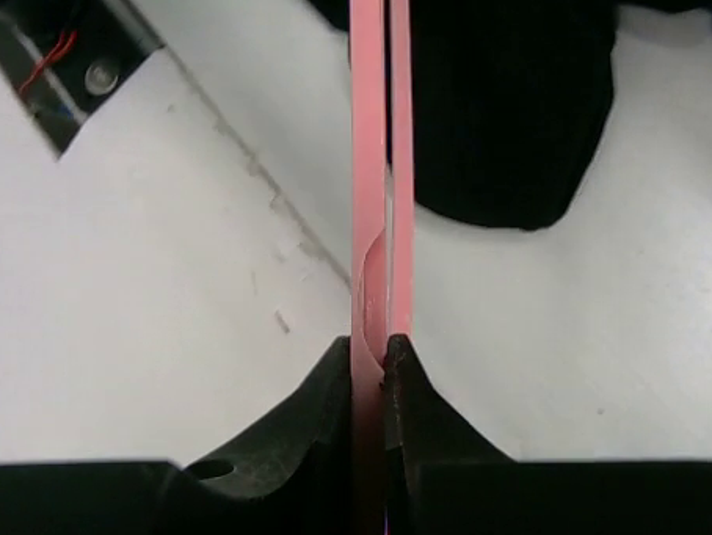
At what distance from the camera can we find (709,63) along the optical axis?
36.3 cm

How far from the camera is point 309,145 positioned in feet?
1.46

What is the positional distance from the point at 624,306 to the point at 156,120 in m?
0.37

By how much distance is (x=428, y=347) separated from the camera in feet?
1.33

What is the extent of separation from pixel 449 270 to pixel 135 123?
27.5cm

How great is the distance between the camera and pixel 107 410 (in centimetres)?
48.0

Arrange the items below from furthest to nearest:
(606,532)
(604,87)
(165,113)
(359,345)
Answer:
1. (165,113)
2. (604,87)
3. (359,345)
4. (606,532)

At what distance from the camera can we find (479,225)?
0.39 meters

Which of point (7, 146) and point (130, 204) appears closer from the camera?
point (130, 204)

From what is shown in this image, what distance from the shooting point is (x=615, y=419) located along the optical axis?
363 millimetres

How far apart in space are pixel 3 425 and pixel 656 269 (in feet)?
1.65

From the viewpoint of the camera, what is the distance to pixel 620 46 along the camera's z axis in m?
0.38

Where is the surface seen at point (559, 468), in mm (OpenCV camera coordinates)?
(11, 11, 33)

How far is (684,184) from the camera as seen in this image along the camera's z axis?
1.187ft

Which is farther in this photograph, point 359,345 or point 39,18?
point 39,18

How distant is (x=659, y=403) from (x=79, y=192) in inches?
17.76

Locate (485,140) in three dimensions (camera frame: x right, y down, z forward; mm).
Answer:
(78, -76, 369)
